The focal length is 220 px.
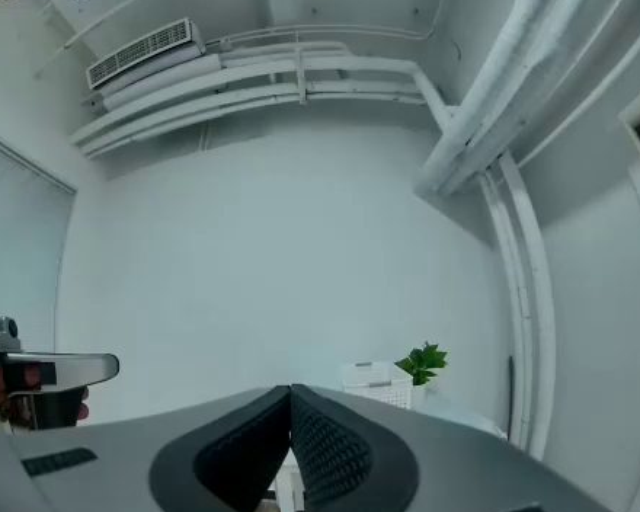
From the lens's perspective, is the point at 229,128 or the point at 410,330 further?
the point at 229,128

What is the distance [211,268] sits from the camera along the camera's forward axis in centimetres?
135.4

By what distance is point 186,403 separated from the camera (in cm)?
108.4

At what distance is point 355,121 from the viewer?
174.9 cm

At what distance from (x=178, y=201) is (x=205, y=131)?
74.9 cm

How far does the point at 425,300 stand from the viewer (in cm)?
133.9

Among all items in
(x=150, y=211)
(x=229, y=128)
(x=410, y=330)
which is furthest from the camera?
(x=229, y=128)

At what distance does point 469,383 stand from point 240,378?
1.48 metres

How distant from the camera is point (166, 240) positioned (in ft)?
4.60

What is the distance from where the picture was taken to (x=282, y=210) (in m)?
1.48

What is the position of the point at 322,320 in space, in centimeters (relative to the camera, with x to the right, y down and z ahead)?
(1.8, 38.6, 128.3)

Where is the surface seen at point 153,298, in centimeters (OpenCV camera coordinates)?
(-117.3, 29.0, 127.5)

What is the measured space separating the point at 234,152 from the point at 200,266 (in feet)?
3.21

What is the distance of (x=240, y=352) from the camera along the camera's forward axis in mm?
1206

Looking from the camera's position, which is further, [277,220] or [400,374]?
[277,220]

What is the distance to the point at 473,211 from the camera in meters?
1.54

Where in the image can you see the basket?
(377, 380)

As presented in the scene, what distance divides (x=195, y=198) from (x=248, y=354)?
1.21 metres
